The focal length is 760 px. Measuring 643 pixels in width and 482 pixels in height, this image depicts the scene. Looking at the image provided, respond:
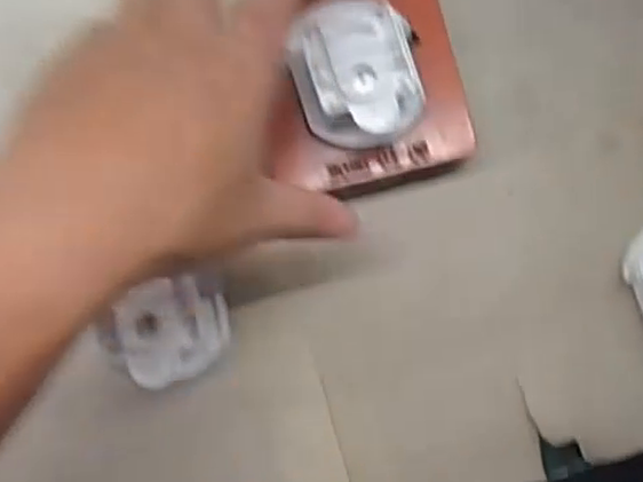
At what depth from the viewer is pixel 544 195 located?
0.395 m

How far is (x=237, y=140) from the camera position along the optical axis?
0.267 m

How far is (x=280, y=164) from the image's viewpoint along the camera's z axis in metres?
0.395

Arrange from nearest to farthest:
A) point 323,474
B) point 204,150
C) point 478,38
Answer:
point 204,150 → point 323,474 → point 478,38

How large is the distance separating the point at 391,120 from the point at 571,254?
0.127 meters

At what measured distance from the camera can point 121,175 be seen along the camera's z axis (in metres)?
0.239

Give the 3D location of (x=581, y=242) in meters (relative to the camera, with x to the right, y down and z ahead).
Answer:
(0.138, 0.001, 0.388)

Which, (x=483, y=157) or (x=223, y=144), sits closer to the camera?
(x=223, y=144)

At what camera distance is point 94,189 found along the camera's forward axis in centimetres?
23.5

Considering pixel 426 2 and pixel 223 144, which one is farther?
pixel 426 2

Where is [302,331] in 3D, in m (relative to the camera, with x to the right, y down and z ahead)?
(-0.008, 0.045, 0.386)

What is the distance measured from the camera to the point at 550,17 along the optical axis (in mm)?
404

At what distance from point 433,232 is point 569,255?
74 mm

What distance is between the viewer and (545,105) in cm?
40.1

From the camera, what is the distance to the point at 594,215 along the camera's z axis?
38.9cm

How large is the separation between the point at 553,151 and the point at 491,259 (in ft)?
0.224

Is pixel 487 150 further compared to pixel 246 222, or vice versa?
pixel 487 150

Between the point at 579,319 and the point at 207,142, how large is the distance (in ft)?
0.727

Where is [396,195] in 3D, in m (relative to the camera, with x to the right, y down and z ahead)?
(0.040, -0.024, 0.397)

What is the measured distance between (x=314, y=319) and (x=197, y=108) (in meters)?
0.158

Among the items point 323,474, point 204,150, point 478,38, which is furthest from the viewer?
point 478,38

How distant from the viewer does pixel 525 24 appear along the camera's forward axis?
0.406 metres

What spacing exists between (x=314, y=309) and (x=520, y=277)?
10.8 cm
